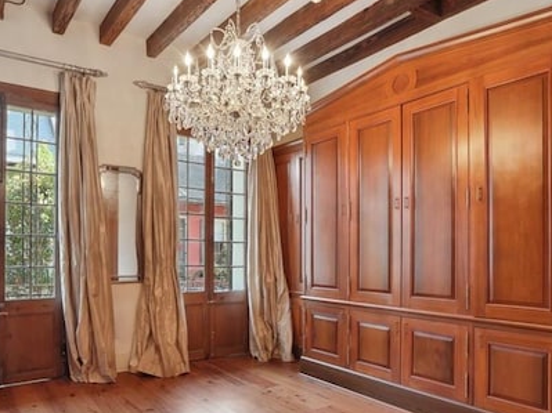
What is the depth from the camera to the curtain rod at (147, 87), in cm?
483.2
